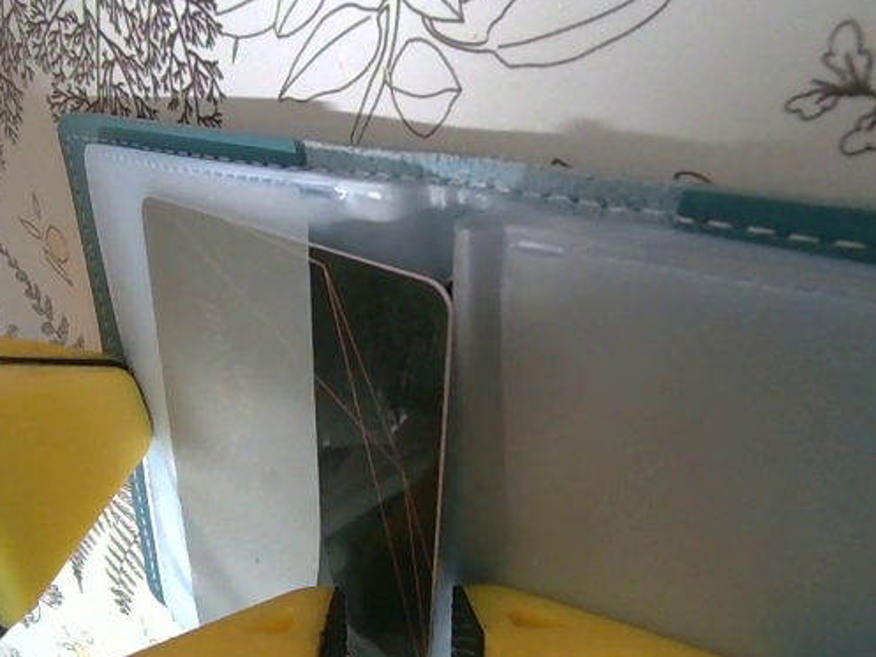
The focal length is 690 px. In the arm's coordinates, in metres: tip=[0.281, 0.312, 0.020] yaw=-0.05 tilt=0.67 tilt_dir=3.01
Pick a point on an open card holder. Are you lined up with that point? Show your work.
Open card holder: at (813, 231)
Where the gripper would land if it went straight down: (407, 612)
Gap right in the image ≈ 0.037 m
Gap up in the image ≈ 0.056 m
Image right, in the arm's axes = (cos(yaw), sin(yaw)) = (cos(-0.05), sin(-0.05)) = (0.999, -0.050)
Image up, in the arm's axes = (-sin(yaw), cos(yaw)) = (0.050, 0.999)
Move = gap right × image right + gap up × image up = 0.037 × (0.999, -0.050) + 0.056 × (0.050, 0.999) = (0.040, 0.054) m
Target = tip + move = (0.281, 0.312) + (0.040, 0.054) = (0.321, 0.366) m
Length of the move = √(0.040² + 0.054²) = 0.067 m
Lined up (within 0.02 m)? 0.067 ≥ 0.02, so no
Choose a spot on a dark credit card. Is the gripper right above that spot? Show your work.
Dark credit card: at (376, 442)
Where the gripper would land if it went straight down: (407, 612)
Gap right in the image ≈ -0.005 m
Gap up in the image ≈ 0.025 m
Image right, in the arm's axes = (cos(yaw), sin(yaw)) = (cos(-0.05), sin(-0.05)) = (0.999, -0.050)
Image up, in the arm's axes = (-sin(yaw), cos(yaw)) = (0.050, 0.999)
Move = gap right × image right + gap up × image up = -0.005 × (0.999, -0.050) + 0.025 × (0.050, 0.999) = (-0.004, 0.025) m
Target = tip + move = (0.281, 0.312) + (-0.004, 0.025) = (0.277, 0.337) m
Length of the move = √((-0.004)² + 0.025²) = 0.025 m
Lined up (within 0.02 m)? 0.025 ≥ 0.02, so no
